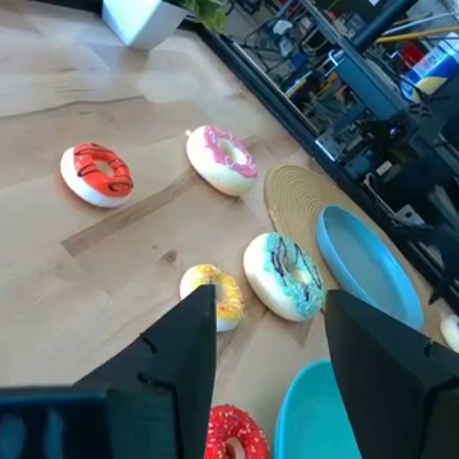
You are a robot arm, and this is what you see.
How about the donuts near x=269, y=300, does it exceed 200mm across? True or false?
False

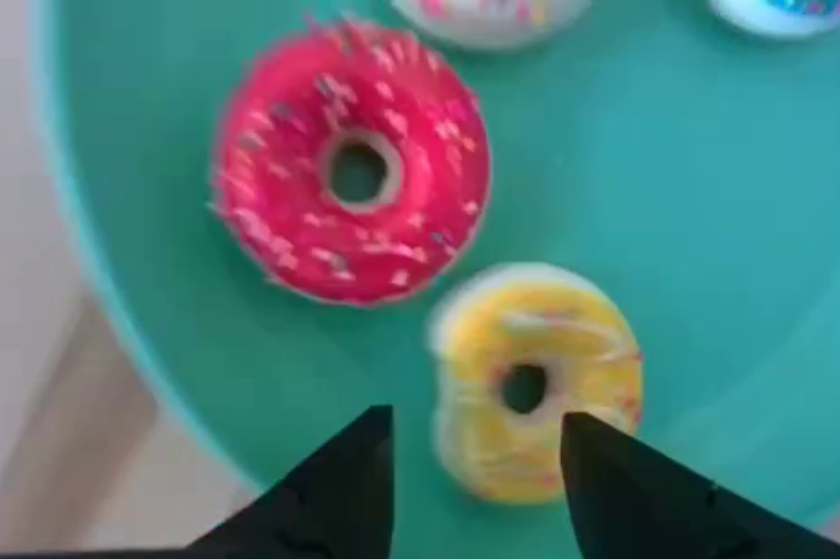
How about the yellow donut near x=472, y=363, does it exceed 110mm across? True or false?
False

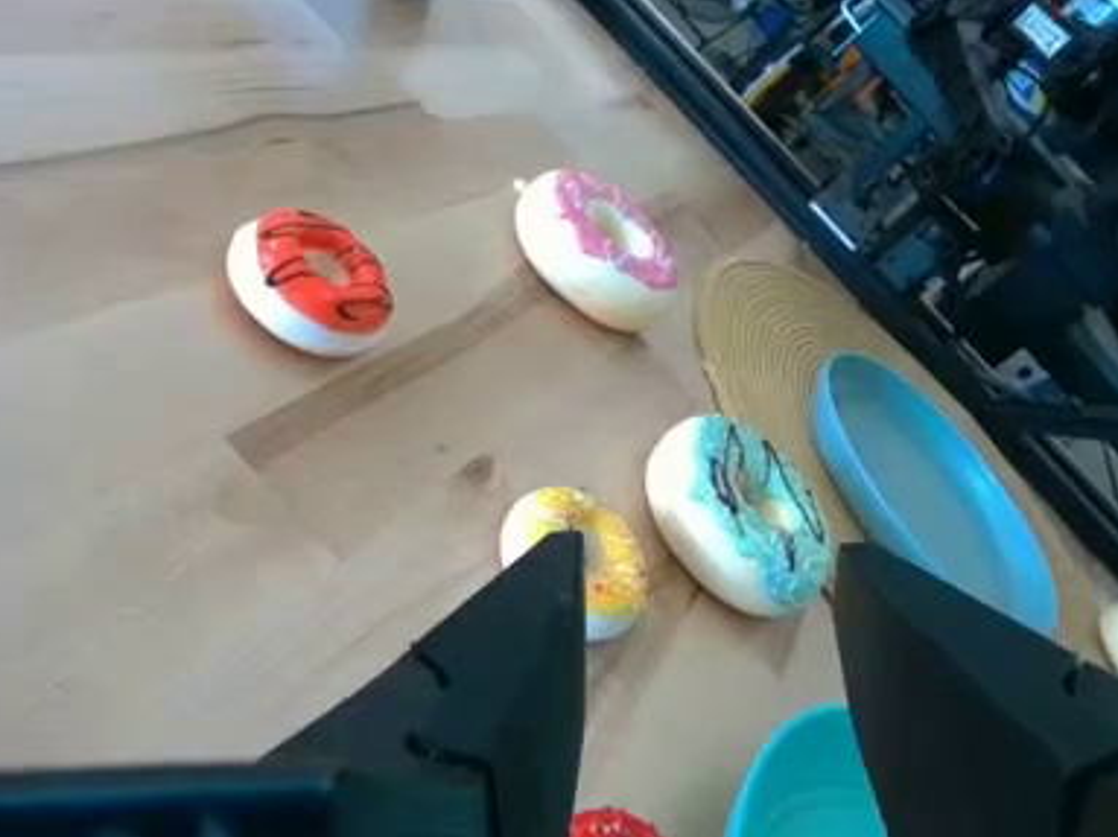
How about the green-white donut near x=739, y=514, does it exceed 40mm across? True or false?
True

